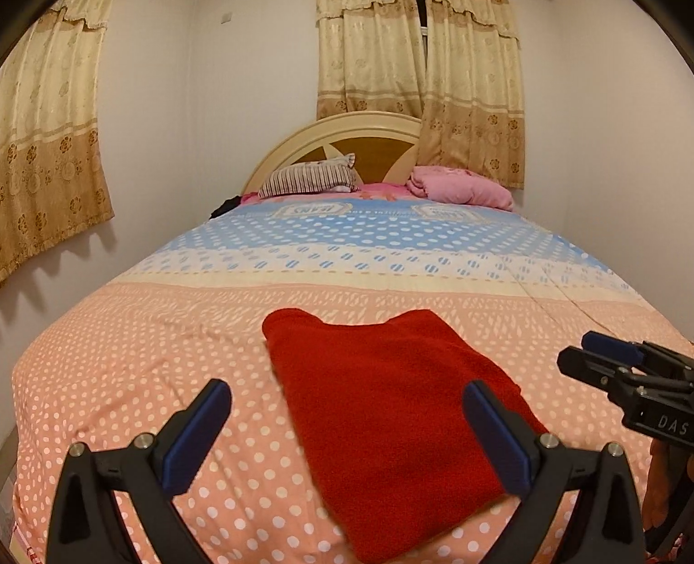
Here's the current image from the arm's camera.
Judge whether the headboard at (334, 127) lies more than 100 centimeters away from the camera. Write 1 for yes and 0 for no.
1
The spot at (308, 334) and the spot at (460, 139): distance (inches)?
Approximately 73 inches
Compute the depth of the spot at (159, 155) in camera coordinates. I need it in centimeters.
Approximately 145 centimeters
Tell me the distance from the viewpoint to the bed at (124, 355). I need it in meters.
Approximately 0.28 meters
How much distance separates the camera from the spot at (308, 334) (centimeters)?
Approximately 26 centimeters
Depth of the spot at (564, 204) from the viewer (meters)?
Approximately 1.66 meters
